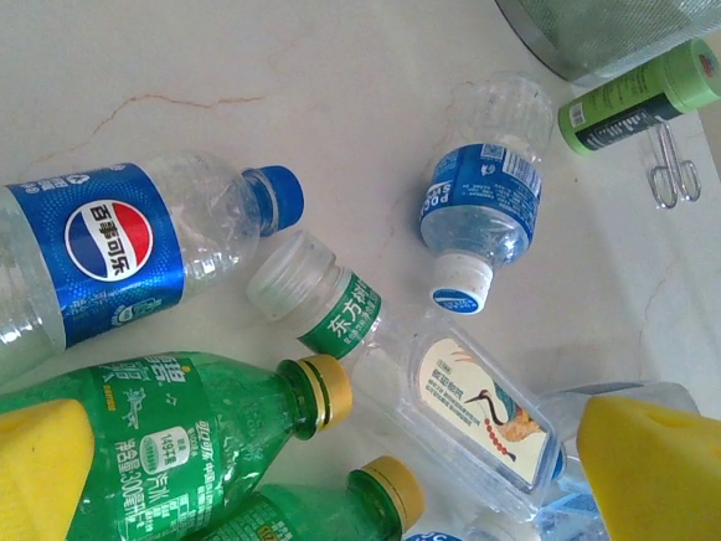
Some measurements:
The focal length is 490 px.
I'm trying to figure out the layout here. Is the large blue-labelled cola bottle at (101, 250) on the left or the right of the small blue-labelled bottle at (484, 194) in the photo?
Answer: Left
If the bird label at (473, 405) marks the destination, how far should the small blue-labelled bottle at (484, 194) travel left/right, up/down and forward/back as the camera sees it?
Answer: Left by 2.0 cm / down by 9.6 cm / back by 4.7 cm
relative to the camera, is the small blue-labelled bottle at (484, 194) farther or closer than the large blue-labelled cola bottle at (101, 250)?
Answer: Farther
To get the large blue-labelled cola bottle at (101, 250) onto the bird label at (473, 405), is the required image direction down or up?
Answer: Down
